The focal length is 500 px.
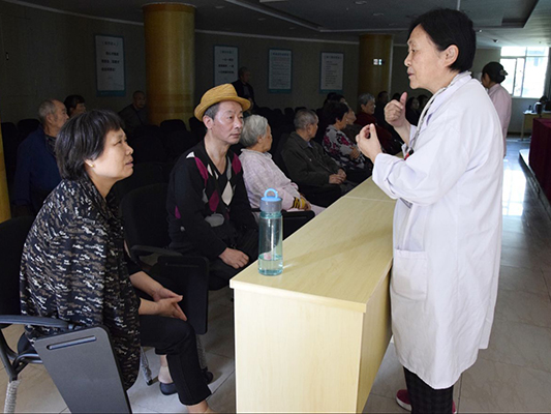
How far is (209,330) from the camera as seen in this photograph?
111 inches

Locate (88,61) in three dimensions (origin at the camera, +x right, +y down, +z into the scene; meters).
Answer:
(-3.19, -2.48, 8.47)

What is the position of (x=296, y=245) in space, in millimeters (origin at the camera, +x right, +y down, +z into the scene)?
(80, 150, 1941)

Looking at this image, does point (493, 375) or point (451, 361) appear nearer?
point (451, 361)

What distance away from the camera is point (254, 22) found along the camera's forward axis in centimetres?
954

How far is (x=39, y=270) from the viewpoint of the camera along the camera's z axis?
162cm

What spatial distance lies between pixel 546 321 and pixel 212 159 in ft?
7.18

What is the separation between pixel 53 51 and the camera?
772 cm

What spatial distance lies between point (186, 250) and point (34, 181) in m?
1.63

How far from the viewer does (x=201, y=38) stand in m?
10.7

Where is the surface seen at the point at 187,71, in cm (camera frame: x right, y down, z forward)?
(-131, -201, 745)

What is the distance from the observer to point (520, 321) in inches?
118

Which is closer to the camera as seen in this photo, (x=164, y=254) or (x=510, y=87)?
(x=164, y=254)

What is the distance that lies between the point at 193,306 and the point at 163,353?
288 millimetres

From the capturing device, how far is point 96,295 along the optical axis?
1580 millimetres

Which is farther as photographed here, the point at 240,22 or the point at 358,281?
the point at 240,22

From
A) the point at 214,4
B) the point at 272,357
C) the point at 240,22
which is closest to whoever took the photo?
the point at 272,357

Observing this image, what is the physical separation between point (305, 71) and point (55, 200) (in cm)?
1188

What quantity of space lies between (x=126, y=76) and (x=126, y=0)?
8.28ft

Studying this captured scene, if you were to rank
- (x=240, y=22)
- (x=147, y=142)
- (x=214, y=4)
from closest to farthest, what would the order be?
(x=147, y=142)
(x=214, y=4)
(x=240, y=22)

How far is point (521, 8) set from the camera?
831 centimetres

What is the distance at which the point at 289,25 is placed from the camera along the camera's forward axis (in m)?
10.2

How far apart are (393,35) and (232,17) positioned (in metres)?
4.65
